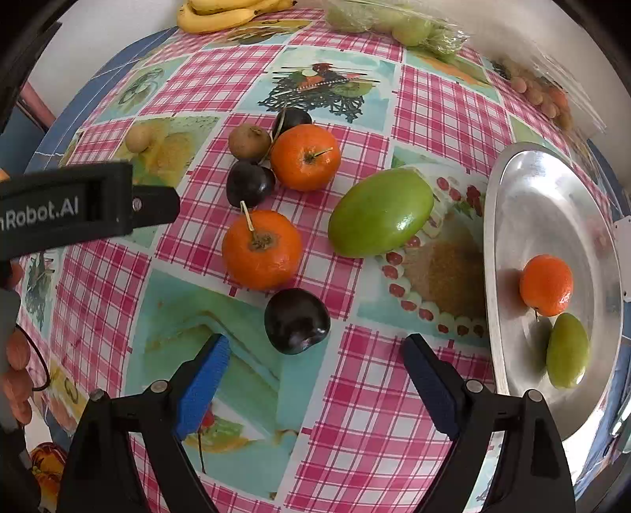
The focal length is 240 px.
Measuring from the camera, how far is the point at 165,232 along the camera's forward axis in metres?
0.133

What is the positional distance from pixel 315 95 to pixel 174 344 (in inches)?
8.00

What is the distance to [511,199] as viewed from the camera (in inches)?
5.06

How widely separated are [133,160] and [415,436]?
11.32 inches

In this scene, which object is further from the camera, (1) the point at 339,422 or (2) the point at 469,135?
(2) the point at 469,135

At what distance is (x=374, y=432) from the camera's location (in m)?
0.107

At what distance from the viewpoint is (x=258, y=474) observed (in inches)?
3.94

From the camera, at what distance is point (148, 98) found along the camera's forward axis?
170 millimetres

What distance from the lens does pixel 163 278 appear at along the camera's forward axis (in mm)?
126

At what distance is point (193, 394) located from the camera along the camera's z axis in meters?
0.069

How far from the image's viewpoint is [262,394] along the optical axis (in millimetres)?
112

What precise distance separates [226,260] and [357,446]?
0.118 metres

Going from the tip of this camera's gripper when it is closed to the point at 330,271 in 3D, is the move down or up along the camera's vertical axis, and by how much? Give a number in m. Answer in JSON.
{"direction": "up", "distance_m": 0.037}

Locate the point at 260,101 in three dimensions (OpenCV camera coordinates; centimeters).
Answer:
(-4.3, -13.6, 15.6)

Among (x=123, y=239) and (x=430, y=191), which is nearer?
(x=430, y=191)

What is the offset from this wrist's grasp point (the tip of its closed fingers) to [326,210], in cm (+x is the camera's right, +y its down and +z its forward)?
(0.6, -7.1, 0.5)

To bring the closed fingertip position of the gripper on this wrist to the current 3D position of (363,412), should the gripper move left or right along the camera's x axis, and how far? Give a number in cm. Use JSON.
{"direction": "right", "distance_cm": 2.4}

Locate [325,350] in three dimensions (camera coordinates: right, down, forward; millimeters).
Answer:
(6, 40, 118)

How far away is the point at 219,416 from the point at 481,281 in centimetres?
17.2

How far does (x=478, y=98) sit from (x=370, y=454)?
1.038ft

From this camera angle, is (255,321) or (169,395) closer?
(169,395)

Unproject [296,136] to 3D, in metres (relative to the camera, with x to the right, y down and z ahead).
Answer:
(-0.009, -0.069, 0.110)

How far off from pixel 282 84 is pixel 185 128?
9.0cm

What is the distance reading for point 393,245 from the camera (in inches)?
4.23

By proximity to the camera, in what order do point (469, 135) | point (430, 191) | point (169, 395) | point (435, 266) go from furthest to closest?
point (469, 135) → point (435, 266) → point (430, 191) → point (169, 395)

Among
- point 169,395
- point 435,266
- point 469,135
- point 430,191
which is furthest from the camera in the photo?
point 469,135

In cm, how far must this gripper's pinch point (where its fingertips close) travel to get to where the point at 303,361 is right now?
1.7
